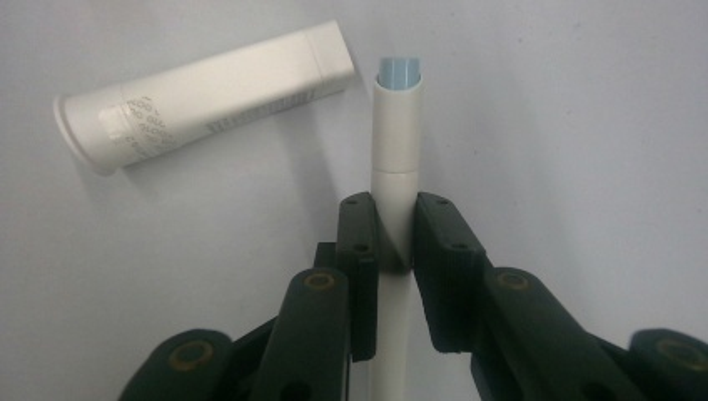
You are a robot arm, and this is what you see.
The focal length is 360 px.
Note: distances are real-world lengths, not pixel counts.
Work out how far the spot at pixel (x=498, y=77) is from the spot at pixel (x=241, y=218). -> ~119 millimetres
What's the distance between the spot at pixel (x=187, y=159) and the spot at pixel (x=174, y=271)? -> ~41 millimetres
If you measured from the camera, would the spot at pixel (x=241, y=218) or the spot at pixel (x=632, y=184) be closer? -> the spot at pixel (x=241, y=218)
Give me the range from the camera to the spot at pixel (x=187, y=159). -> ~132 millimetres
Estimate the camera's range to the spot at pixel (x=520, y=27). -> ~154 millimetres
